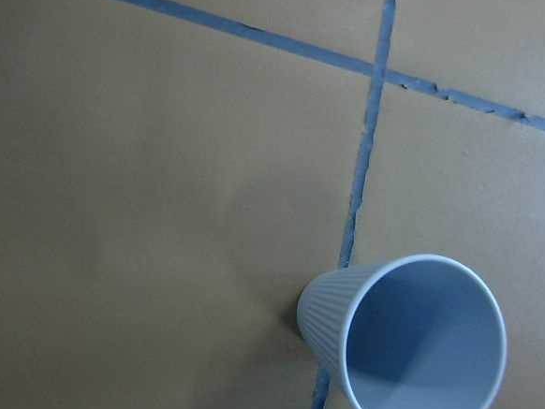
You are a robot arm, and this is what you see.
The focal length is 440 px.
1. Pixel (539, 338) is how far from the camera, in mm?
Its depth is about 330 mm.
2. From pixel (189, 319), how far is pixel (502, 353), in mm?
Close to 175 mm.
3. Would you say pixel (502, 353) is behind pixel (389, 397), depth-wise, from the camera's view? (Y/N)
N
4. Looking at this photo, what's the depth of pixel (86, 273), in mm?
Looks like 262 mm.
